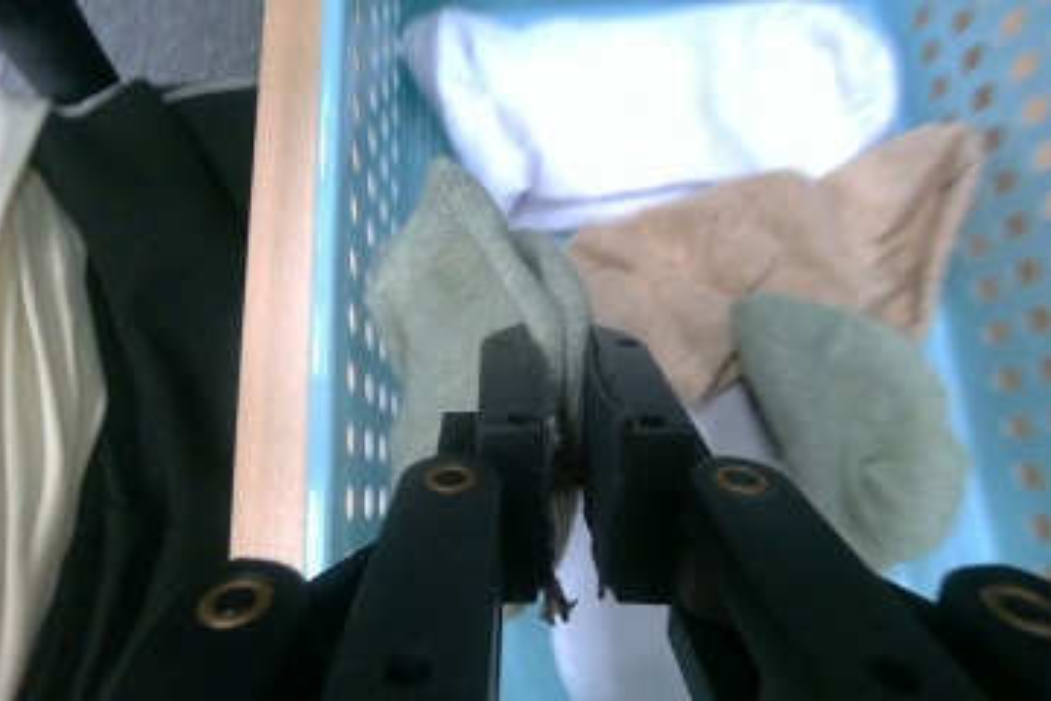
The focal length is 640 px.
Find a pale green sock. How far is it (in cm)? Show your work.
Pixel: (845, 387)
Endpoints: (810, 302), (918, 555)
Span in pixels = √((918 − 810)² + (555 − 302)²) = 275 px
Physical span ≈ 7.7 cm
Depth = focal length × physical span ÷ span in pixels = 640 × 7.7 ÷ 275 = 17.9 cm
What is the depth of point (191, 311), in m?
0.255
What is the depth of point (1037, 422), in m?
0.188
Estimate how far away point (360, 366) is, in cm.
16.4
